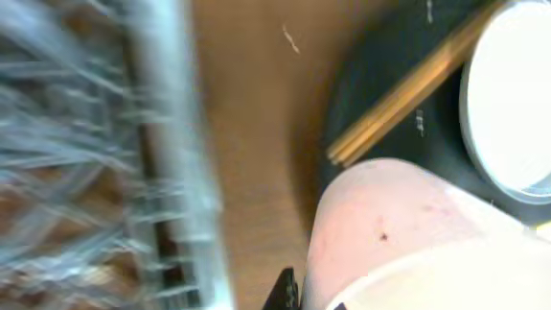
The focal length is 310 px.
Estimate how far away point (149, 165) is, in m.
0.196
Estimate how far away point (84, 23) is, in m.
0.181
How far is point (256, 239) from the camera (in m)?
0.223
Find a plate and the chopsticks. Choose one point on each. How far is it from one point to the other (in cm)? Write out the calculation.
Plate: at (527, 96), depth ~ 29.1 cm
Chopsticks: at (412, 87), depth ~ 25.5 cm
Gap across the image ~ 12.2 cm
Depth gap = 29.1 - 25.5 = 3.6 cm
Distance = sqrt(gap across the image**2 + depth gap**2) = sqrt(12.2**2 + 3.6**2) = 12.7 cm
